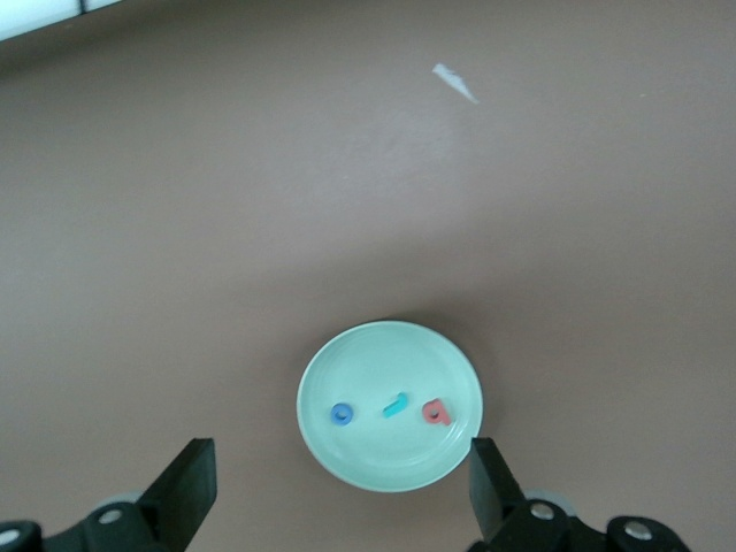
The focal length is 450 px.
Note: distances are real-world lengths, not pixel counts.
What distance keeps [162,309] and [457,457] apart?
0.36 m

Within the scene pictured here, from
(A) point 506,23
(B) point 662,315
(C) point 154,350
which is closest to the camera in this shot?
(A) point 506,23

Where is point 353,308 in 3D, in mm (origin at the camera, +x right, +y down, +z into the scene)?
(-19, 30, 484)

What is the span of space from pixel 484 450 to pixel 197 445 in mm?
91

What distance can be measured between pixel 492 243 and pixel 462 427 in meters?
0.20

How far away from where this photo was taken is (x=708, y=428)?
1.601 feet

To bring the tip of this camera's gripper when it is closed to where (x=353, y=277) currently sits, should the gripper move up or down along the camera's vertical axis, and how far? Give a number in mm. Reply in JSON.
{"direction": "up", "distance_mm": 66}

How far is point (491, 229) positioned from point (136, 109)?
1.272 feet

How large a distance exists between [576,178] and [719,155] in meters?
0.14

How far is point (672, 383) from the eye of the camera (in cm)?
48.1

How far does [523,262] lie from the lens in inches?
18.35

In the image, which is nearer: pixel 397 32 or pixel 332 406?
pixel 397 32

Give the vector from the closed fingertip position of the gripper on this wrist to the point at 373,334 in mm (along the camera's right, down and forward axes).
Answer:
(12, -5, 316)

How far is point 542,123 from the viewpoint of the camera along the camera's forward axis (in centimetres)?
44.0

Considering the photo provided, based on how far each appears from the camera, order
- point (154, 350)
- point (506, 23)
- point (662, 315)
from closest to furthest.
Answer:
point (506, 23) → point (662, 315) → point (154, 350)

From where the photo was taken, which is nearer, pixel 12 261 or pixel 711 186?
pixel 711 186

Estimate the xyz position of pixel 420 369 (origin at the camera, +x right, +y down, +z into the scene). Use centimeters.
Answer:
(5.3, 9.7, 48.7)

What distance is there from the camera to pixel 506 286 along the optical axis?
47.1 centimetres

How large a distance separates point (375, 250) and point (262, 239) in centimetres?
12.1

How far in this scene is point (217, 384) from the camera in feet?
1.66

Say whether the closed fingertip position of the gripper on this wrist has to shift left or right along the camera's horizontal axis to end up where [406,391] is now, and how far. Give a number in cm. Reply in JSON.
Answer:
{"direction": "right", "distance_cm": 4.9}

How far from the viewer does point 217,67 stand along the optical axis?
0.45 metres

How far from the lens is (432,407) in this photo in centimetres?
49.0

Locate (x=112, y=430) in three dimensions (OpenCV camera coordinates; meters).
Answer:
(-0.308, 0.178, 0.524)

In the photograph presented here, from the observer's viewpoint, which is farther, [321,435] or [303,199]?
[321,435]

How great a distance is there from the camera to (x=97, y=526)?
0.330ft

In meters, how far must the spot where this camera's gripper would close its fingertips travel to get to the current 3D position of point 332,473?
0.39
